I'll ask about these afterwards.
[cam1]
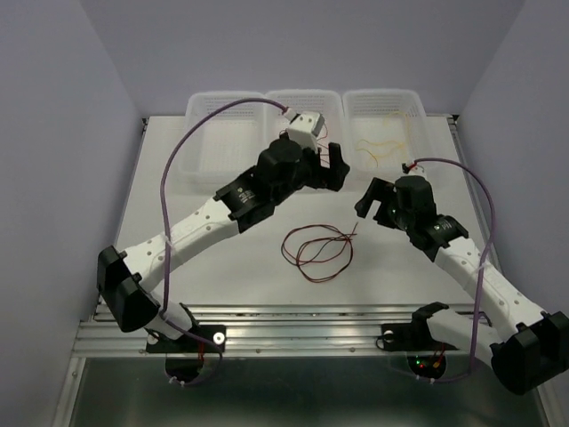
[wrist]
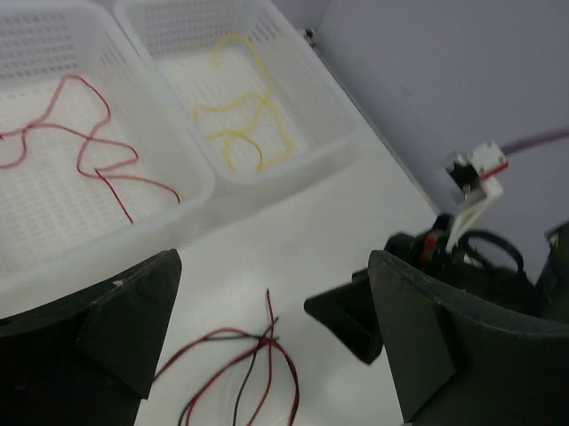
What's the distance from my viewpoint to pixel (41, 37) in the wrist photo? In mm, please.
458

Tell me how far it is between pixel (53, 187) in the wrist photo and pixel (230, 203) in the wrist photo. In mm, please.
228

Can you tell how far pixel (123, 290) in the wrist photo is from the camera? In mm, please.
101

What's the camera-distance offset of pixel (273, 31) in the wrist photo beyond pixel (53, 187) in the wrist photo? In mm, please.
166

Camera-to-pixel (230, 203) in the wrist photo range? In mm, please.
521

